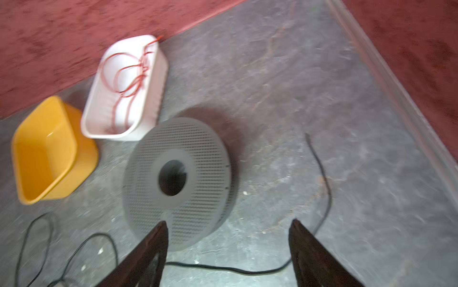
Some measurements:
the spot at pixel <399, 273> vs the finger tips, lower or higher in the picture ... lower
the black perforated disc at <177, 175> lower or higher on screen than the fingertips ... higher
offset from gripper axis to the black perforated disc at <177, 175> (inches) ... left by 3, down by 4
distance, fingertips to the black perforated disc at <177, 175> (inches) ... 9
